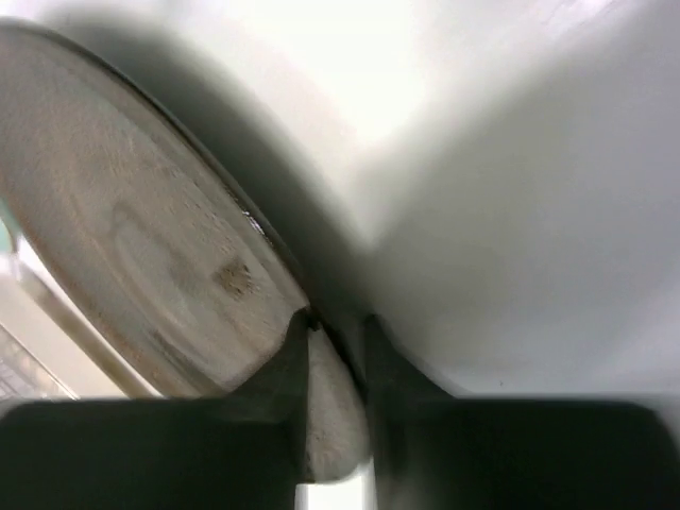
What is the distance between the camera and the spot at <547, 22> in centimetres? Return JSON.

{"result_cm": 7.2}

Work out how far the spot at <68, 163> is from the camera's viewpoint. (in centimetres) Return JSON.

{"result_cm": 16.3}

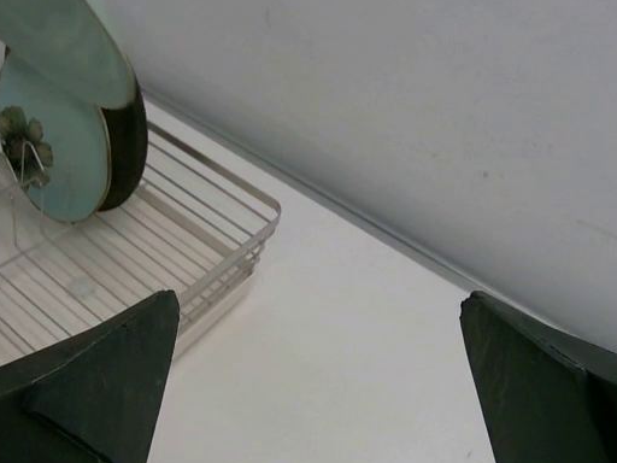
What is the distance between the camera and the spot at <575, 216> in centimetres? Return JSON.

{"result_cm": 60.6}

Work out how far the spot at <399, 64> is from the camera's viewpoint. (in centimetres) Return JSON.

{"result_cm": 64.0}

